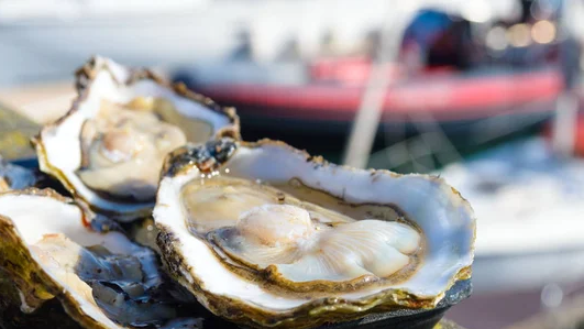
From one end to the other, the shucked oyster located at (307,234) is roughly 97 millimeters.
From one end to the other, the oyster shell rim located at (310,306) is roughly 88 millimeters.
In this image, the depth of the oyster shell rim located at (310,306) is roughly 283 millimeters.
